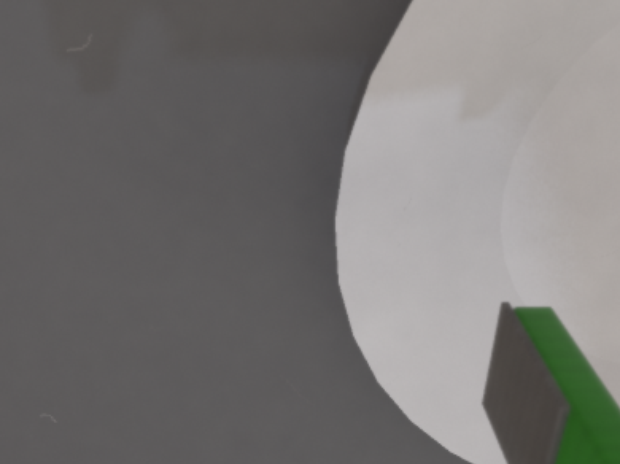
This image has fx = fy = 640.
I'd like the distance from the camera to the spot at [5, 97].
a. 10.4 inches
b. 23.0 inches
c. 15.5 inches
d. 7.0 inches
d.
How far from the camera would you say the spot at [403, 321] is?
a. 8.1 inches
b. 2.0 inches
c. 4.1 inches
a.
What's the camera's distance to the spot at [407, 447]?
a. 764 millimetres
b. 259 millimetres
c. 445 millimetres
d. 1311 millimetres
b.
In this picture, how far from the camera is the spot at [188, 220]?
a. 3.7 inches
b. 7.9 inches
b.
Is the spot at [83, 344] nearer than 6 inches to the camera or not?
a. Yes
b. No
b.
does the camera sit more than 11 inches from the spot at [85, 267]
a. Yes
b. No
b.
